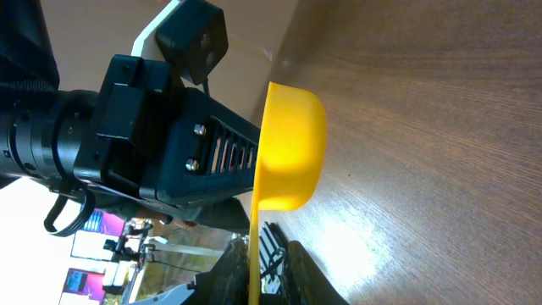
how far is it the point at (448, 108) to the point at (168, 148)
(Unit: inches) Close to 11.3 in.
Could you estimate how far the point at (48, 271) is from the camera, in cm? Depth: 226.5 cm.
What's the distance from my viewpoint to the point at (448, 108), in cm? It's 29.1 cm away.
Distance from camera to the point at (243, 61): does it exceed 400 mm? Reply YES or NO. YES
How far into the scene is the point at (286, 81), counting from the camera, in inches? Around 26.8 in.
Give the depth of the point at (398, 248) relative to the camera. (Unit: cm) It's roughly 29.8 cm from the lens.
